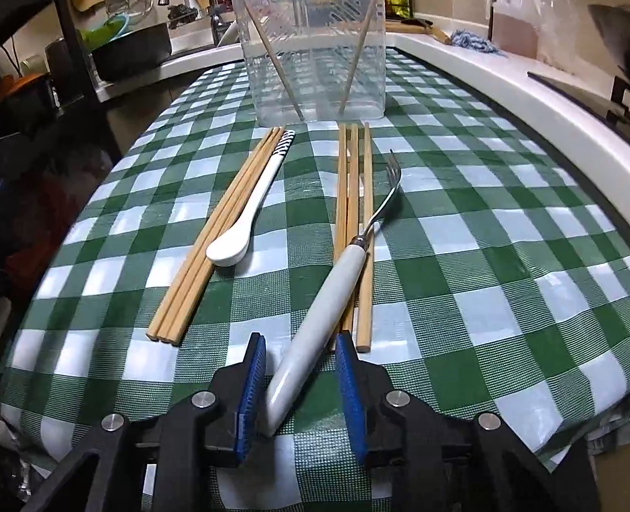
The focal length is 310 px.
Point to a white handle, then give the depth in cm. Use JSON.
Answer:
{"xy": [334, 285], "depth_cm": 13.8}

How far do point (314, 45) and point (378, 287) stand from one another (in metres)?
0.24

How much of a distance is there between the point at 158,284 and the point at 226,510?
0.13 metres

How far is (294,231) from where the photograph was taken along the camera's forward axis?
184mm

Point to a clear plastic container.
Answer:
[312,53]

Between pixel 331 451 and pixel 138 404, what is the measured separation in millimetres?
91

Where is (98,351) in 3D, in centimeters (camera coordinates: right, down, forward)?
(-12.1, 5.3, 13.4)

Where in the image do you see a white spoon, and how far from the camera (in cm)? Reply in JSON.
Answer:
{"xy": [244, 212], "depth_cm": 19.5}

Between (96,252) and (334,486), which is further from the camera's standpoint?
(96,252)

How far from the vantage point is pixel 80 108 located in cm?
57.7

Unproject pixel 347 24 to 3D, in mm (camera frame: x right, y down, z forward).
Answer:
(34, -222, 232)

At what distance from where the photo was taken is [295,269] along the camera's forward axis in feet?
0.54

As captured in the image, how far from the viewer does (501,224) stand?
17.9cm

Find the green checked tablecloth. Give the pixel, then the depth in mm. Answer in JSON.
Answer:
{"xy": [474, 240], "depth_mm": 171}

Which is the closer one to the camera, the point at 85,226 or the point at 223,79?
the point at 85,226

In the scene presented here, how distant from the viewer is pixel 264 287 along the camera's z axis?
0.16 meters

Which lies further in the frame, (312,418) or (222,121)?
(222,121)

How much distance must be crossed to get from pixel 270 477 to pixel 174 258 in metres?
0.14

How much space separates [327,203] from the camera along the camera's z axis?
201mm

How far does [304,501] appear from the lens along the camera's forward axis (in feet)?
0.28

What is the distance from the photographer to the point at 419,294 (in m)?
0.15
